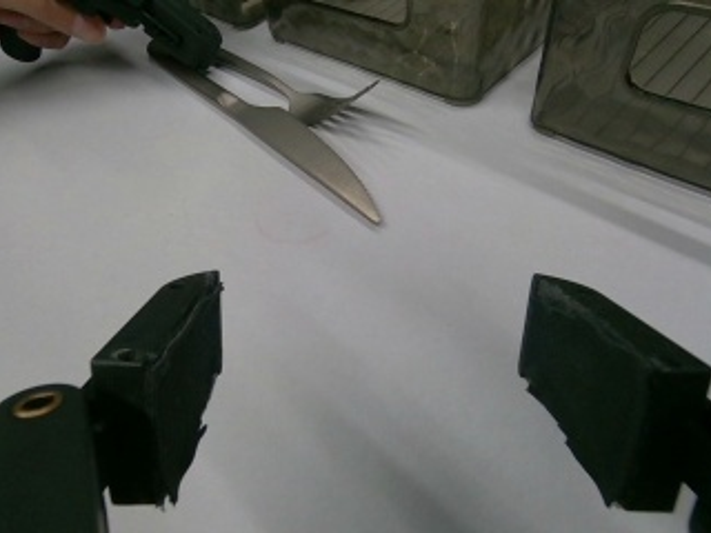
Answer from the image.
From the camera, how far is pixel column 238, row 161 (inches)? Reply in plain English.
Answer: The depth of pixel column 238, row 161 is 9 in.
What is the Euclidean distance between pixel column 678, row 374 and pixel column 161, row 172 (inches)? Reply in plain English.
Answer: Measured in 3D, the distance from pixel column 678, row 374 to pixel column 161, row 172 is 9 in.
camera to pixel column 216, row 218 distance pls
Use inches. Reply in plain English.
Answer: Along the camera's viewing axis, pixel column 216, row 218 is 8 in out.
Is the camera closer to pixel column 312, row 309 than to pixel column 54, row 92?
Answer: Yes.
